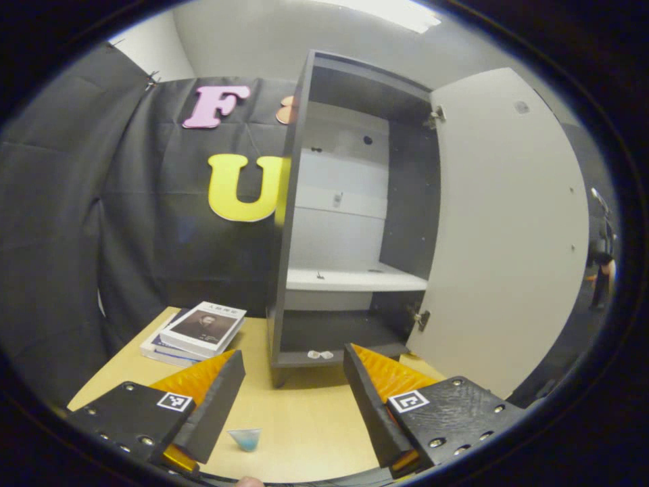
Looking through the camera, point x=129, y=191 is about 0.618m away.
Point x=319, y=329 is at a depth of 0.562m.
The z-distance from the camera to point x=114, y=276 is 0.615m.
